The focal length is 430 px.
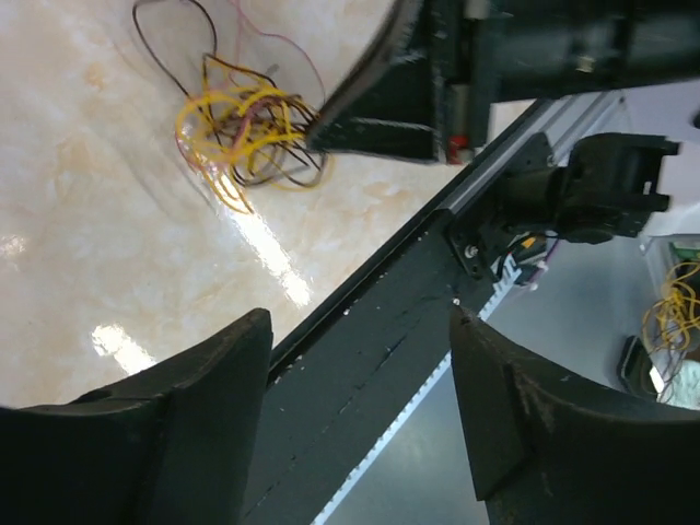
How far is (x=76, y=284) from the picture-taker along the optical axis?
245 mm

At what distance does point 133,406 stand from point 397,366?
0.336 m

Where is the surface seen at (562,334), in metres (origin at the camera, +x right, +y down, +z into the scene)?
(0.268, 0.092, 0.550)

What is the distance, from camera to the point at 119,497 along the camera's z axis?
0.202ft

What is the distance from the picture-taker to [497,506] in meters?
0.096

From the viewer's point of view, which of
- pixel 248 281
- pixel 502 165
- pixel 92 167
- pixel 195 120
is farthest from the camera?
pixel 502 165

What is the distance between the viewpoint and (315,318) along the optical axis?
341mm

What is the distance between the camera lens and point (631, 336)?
26.27 inches

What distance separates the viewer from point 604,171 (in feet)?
1.118

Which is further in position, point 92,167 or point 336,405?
point 336,405

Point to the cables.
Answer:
(246, 136)

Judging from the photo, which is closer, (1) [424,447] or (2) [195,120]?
(2) [195,120]

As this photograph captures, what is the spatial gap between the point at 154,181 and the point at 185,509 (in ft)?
0.758

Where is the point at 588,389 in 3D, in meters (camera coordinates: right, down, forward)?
(0.042, 0.023, 0.077)

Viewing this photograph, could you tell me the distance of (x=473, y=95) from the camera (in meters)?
0.196

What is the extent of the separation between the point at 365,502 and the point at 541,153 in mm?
414

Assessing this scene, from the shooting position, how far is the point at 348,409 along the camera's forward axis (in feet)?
1.172

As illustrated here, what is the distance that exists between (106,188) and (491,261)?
13.91 inches
